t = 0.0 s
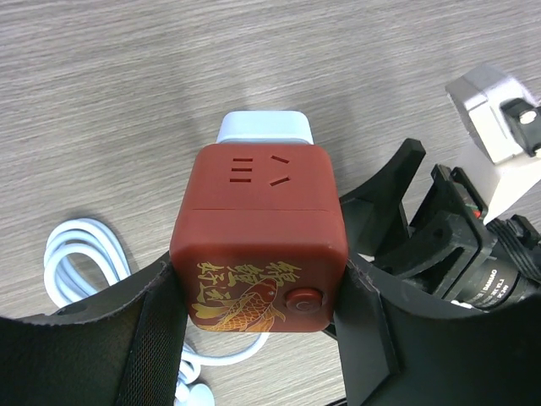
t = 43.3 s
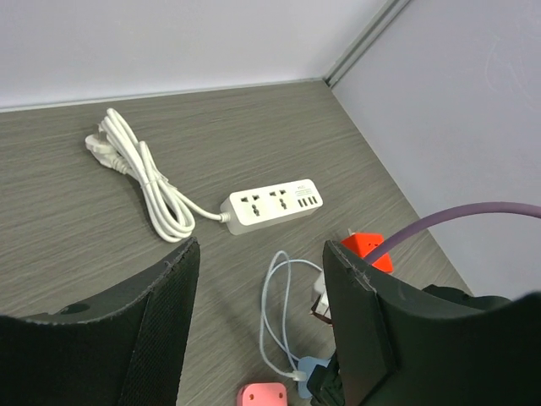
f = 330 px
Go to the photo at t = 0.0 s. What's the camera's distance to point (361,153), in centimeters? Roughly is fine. About 31 cm.
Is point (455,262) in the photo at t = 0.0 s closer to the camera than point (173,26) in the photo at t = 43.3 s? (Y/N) Y.
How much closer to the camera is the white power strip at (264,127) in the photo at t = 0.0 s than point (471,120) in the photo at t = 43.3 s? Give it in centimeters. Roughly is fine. 47 cm.
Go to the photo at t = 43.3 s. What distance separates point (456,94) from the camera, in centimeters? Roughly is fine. About 63 cm.
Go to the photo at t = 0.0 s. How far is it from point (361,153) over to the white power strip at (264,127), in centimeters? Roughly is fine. About 17 cm.
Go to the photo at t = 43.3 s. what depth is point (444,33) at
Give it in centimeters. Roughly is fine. About 62 cm.
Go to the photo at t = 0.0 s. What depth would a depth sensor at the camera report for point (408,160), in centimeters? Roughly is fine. About 23 cm.
